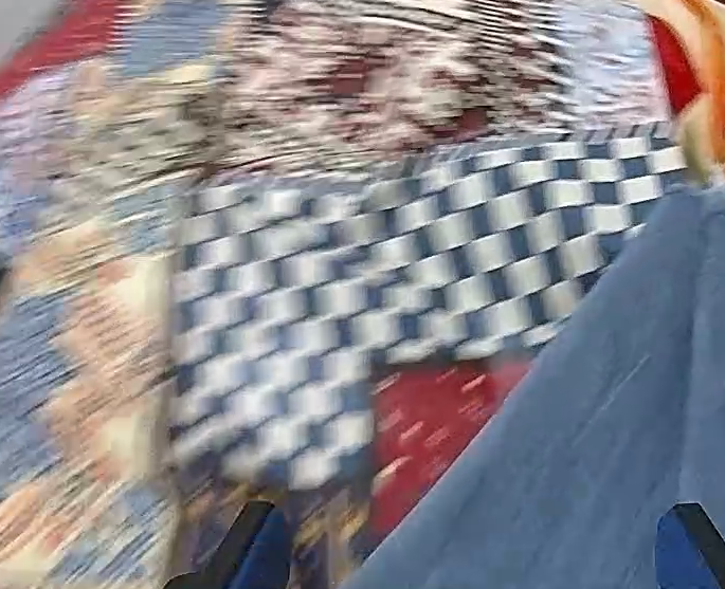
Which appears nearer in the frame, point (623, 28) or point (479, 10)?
point (623, 28)

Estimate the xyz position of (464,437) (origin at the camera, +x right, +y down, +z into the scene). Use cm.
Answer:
(4.1, 5.8, 25.8)

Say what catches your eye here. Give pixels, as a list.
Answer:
- pant leg (573, 456)

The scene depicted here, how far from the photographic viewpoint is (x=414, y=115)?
0.305 meters

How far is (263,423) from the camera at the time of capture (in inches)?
10.97

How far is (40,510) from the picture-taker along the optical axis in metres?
0.263

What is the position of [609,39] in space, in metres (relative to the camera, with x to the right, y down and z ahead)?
(0.113, -0.125, 0.281)

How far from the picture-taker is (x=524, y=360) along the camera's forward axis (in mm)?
266

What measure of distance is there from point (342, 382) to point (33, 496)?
15.7 centimetres

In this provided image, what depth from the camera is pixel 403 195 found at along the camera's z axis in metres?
0.304

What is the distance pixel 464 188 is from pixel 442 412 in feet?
0.326

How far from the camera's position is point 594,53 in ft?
0.926

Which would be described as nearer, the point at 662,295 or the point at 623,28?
the point at 662,295

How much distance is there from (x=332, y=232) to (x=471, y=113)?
0.278 feet

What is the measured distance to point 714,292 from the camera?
7.83 inches

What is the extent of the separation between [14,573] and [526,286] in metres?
0.257

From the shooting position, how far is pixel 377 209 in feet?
1.005

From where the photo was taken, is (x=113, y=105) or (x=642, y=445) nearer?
(x=642, y=445)
